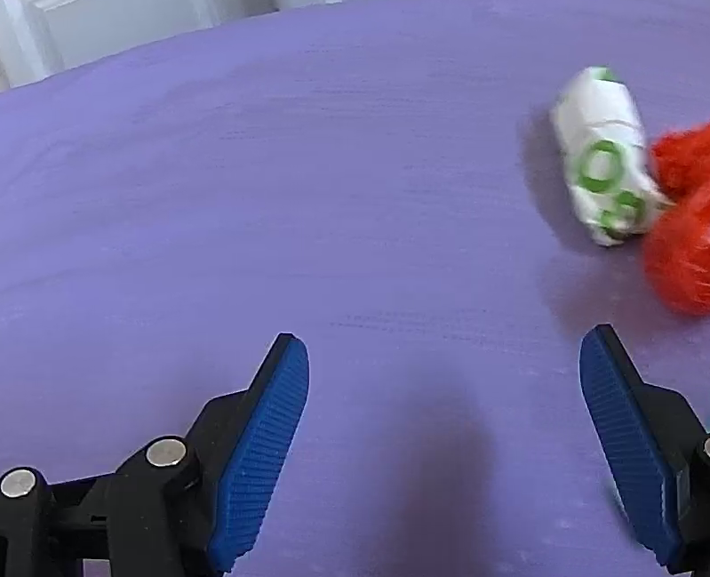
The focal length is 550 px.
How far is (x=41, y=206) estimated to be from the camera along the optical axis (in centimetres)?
24.6

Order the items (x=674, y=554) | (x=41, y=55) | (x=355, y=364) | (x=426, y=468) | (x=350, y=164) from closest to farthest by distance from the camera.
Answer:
(x=674, y=554) < (x=426, y=468) < (x=355, y=364) < (x=350, y=164) < (x=41, y=55)

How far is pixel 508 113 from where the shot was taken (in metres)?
0.227

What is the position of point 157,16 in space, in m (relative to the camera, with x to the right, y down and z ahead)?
(-0.232, -0.289, 0.526)

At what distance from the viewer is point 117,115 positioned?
0.285 metres

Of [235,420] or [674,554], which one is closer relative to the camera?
[674,554]

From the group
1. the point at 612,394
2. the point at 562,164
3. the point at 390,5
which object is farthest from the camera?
the point at 390,5

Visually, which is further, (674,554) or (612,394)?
(612,394)

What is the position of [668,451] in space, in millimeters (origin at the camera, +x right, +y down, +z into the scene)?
(47, 27, 72)

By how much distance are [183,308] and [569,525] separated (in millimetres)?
142

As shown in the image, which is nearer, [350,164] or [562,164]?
[562,164]

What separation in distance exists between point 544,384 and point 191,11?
55.3 cm

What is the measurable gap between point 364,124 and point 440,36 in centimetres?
8.9

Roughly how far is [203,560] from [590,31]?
1.022ft

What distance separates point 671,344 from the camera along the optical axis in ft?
0.469

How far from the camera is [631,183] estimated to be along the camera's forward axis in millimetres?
159

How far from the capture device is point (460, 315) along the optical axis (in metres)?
0.167

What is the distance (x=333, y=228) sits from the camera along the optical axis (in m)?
0.201

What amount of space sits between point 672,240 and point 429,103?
144 millimetres

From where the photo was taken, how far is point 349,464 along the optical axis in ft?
0.470

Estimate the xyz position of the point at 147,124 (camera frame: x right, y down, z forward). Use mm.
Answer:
(-117, -85, 274)

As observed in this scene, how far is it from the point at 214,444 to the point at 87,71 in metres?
0.335

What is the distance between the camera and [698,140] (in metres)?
0.144
